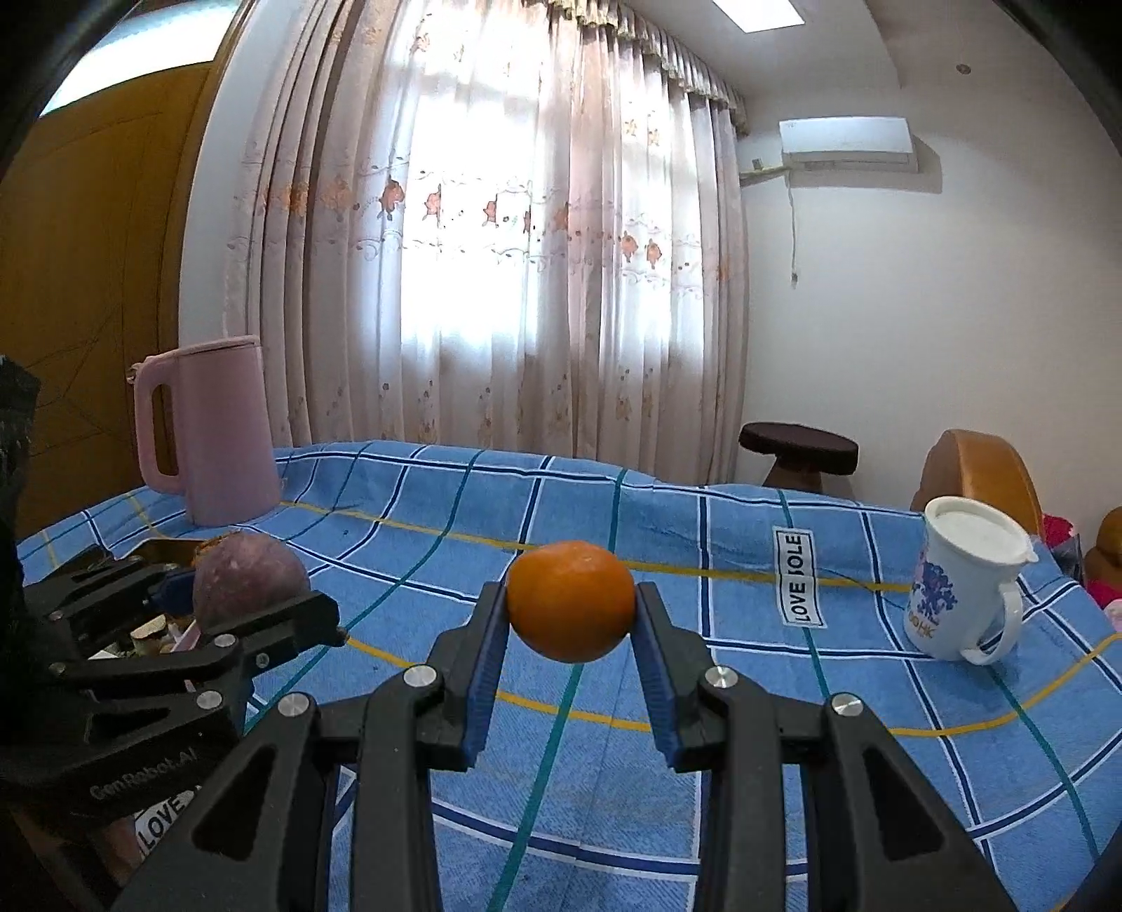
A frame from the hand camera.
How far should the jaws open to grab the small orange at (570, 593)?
3.3cm, roughly.
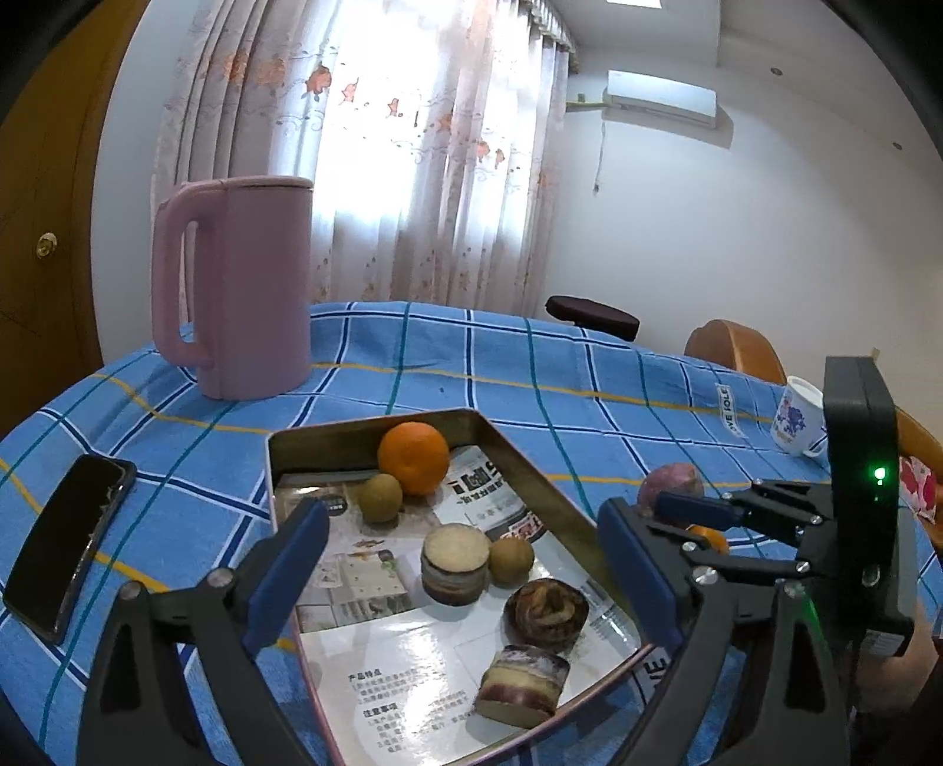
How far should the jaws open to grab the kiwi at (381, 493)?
2.8cm, roughly.
